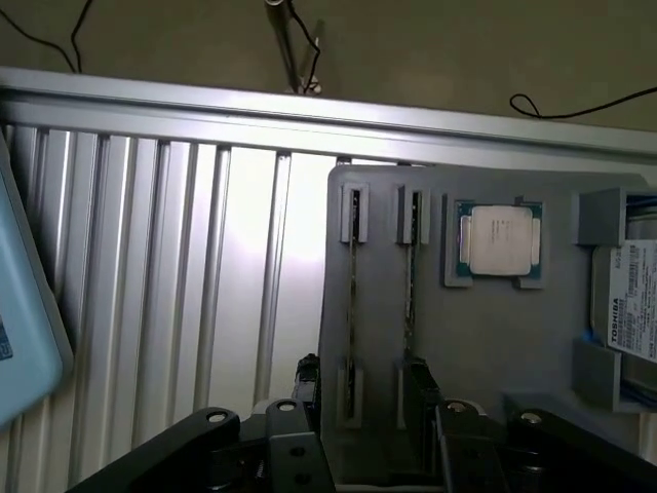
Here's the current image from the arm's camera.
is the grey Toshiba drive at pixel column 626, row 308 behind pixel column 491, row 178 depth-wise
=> No.
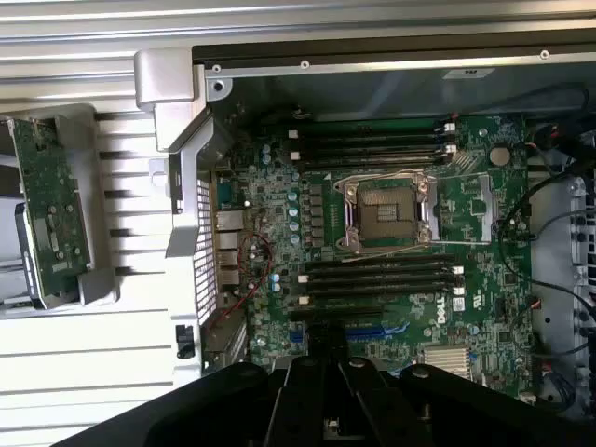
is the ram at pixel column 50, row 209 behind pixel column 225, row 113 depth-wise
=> Yes.
